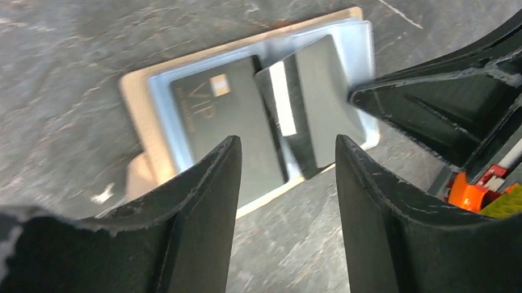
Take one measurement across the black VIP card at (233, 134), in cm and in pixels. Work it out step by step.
Physical size: about 5.1 cm
Endpoints: (190, 149), (270, 123)
Apparent size = sqrt((270 - 190)^2 + (149 - 123)^2) = 84 px
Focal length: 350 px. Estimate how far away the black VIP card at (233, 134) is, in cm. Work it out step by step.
Depth = focal length * physical size / apparent size = 350 * 5.1 / 84 = 21.2 cm
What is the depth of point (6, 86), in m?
0.15
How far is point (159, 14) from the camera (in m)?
0.18
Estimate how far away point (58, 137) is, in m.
0.16
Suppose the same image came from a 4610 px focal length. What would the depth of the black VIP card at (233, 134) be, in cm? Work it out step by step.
Depth = focal length * physical size / apparent size = 4610 * 5.1 / 84 = 279.9 cm
